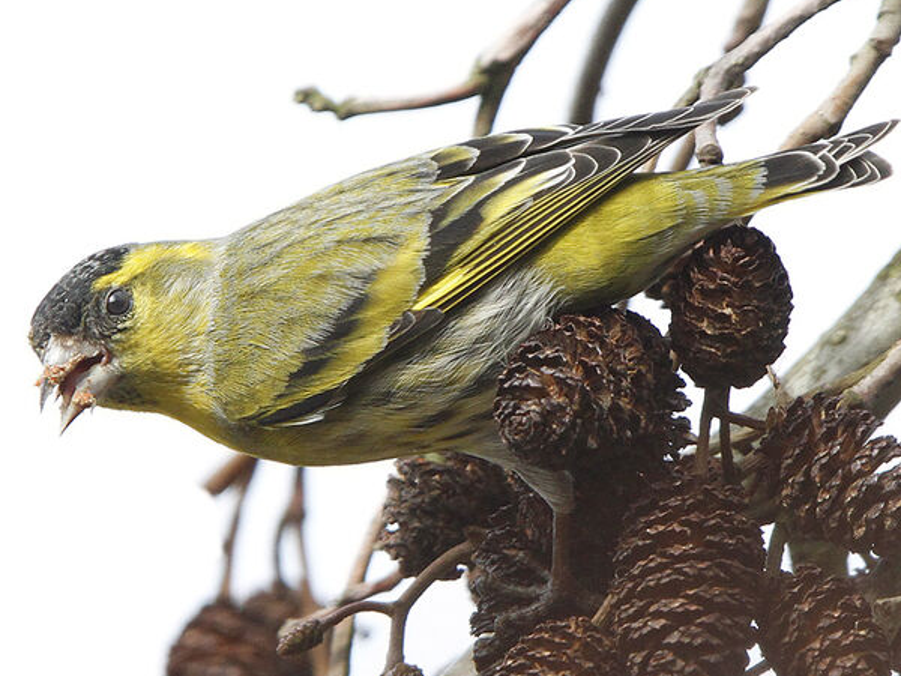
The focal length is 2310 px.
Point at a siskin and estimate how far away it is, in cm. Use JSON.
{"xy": [406, 286], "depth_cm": 32.4}
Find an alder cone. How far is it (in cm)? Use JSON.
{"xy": [685, 595], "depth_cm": 25.7}
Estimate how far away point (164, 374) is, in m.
0.349
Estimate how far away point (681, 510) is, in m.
0.264
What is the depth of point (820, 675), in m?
0.250
